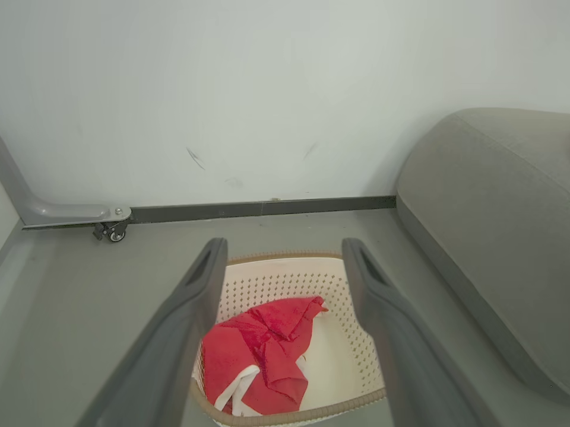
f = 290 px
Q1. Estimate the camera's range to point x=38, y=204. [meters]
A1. From the viewpoint of this photo, point x=38, y=204 is 0.551 m away.

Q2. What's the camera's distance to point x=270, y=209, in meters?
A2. The camera is separated from point x=270, y=209 by 0.762 m.

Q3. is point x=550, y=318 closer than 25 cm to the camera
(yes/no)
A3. no

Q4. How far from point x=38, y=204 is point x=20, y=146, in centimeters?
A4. The direct distance between point x=20, y=146 and point x=38, y=204 works out to 11.1 cm.

